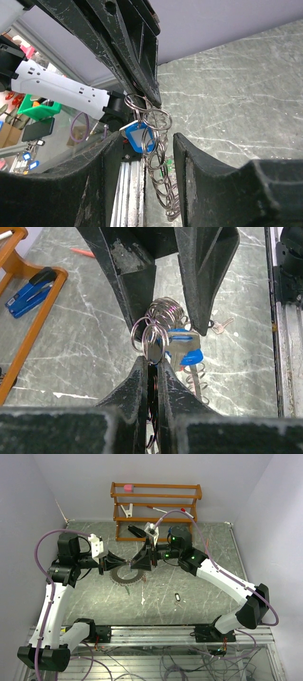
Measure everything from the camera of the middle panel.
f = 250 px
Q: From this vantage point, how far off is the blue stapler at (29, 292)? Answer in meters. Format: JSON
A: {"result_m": 0.624}
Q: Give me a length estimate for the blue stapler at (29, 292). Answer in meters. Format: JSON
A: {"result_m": 0.151}
